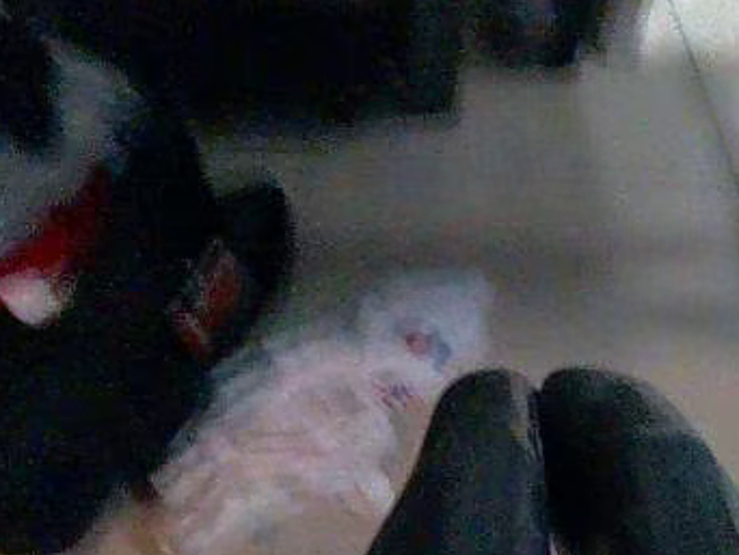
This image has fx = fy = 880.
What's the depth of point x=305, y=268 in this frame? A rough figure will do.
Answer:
96cm
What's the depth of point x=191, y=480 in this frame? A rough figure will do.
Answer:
76cm
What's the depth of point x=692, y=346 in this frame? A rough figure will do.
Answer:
89cm
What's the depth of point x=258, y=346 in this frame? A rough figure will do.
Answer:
87cm
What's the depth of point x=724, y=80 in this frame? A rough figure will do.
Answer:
119cm
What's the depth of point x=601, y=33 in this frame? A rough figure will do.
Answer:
119cm
